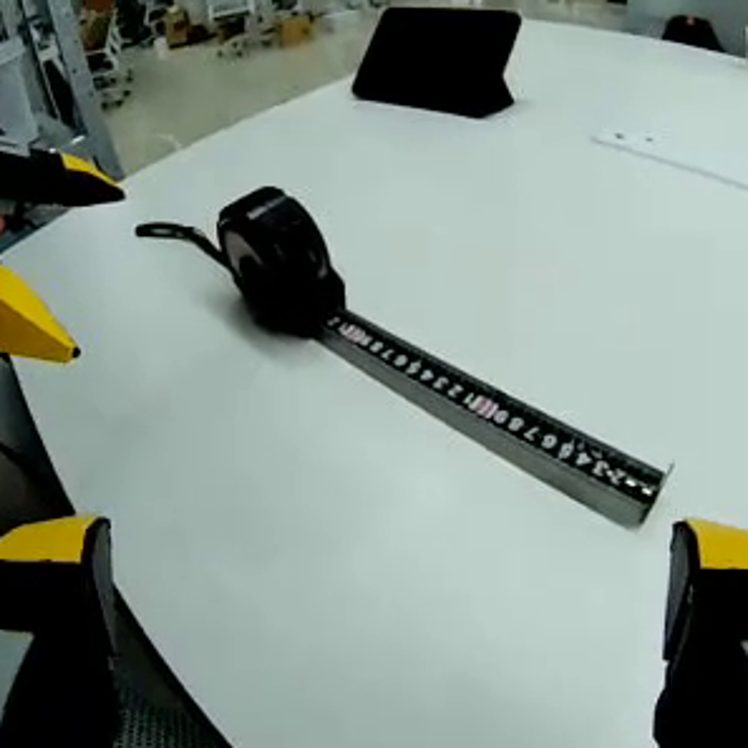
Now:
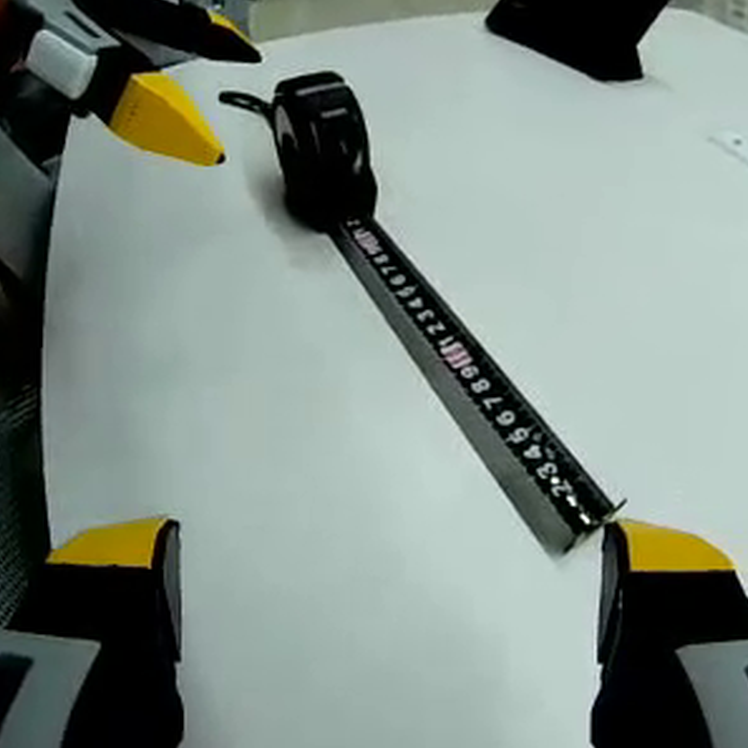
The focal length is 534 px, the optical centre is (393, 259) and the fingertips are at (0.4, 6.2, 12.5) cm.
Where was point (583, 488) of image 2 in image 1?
[634, 469]
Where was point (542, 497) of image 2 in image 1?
[606, 488]
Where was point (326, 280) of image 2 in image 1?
[335, 382]
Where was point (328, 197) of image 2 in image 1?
[303, 305]
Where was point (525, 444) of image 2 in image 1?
[574, 455]
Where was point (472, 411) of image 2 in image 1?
[521, 447]
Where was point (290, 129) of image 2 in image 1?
[251, 252]
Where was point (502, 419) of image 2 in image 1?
[546, 443]
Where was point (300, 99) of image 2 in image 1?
[254, 221]
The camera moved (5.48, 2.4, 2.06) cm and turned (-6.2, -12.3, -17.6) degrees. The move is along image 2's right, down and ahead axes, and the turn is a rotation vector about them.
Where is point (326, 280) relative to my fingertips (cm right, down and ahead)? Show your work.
Match in image 1: (335, 382)
Lens distortion: small
Without the rotation = (335, 382) rotated by (6.2, 12.3, 17.6) degrees = (423, 317)
Parallax in x = 423 - 326 = 97 px
Pixels from centre = 423 - 393 = 30 px
Depth = (focal length * move right - pixels from centre * move ahead) / parallax = (534 * 5.48 - 30 * 2.06) / 97 = (2926.32 - 61.8) / 97 = 2864.52 / 97 = 29.5 cm
Right of the camera = (x - centre x) * depth / focal length = (326 - 393) * 29.5 / 534 = -3.7 cm
Down from the camera = (y - centre y) * depth / focal length = (280 - 259) * 29.5 / 534 = 1.2 cm
From the fingertips = (right, down, depth) - fingertips = (-3.7, 1.2, 29.5) - (0.4, 6.2, 12.5) = (-4.1, -5.0, 17.0) cm
Between the fingers? no
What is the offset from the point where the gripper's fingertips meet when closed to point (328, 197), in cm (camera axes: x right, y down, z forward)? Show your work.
Match in image 1: (303, 305)
Lens distortion: small
Without the rotation = (303, 305) rotated by (6.2, 12.3, 17.6) degrees = (416, 236)
Parallax in x = 416 - 328 = 88 px
Pixels from centre = 416 - 393 = 23 px
Depth = (focal length * move right - pixels from centre * move ahead) / parallax = (534 * 5.48 - 23 * 2.06) / 88 = (2926.32 - 47.38) / 88 = 2878.94 / 88 = 32.7 cm
Right of the camera = (x - centre x) * depth / focal length = (328 - 393) * 32.7 / 534 = -4.0 cm
Down from the camera = (y - centre y) * depth / focal length = (197 - 259) * 32.7 / 534 = -3.8 cm
From the fingertips = (right, down, depth) - fingertips = (-4.0, -3.8, 32.7) - (0.4, 6.2, 12.5) = (-4.4, -10.0, 20.2) cm
Between the fingers? no
